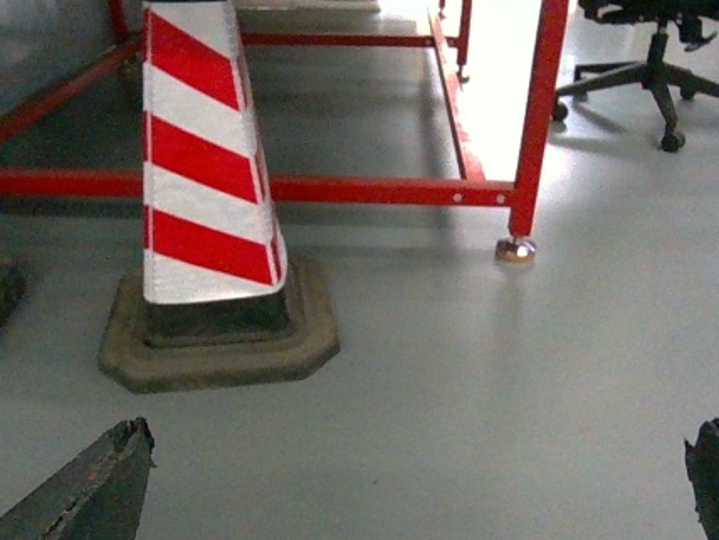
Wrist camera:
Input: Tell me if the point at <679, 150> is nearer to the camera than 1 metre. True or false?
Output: false
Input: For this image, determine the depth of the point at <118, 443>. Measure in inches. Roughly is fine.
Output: Approximately 4 inches.
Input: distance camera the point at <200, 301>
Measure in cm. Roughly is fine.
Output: Estimated at 100 centimetres.
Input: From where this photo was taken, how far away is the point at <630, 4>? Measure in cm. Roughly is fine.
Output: About 195 centimetres from the camera.
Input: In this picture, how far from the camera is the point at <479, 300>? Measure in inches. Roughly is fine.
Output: I'd say 48 inches.
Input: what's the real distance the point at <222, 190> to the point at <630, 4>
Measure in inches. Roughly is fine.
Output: Best guess: 60 inches.
